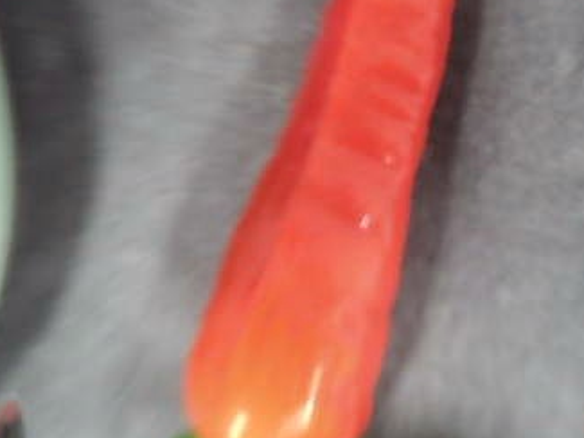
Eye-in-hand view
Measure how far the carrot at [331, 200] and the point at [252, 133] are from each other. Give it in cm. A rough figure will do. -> roughly 4cm
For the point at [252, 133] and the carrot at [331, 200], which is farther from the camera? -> The farther one is the point at [252, 133].
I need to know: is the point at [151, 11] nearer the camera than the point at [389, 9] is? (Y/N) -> N
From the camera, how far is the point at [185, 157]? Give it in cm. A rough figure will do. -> Its depth is about 21cm.
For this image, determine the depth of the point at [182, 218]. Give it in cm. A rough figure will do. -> Roughly 21cm.
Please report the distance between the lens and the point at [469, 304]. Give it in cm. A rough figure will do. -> 19cm from the camera.
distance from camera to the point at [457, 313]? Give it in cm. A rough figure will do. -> Roughly 19cm from the viewpoint.
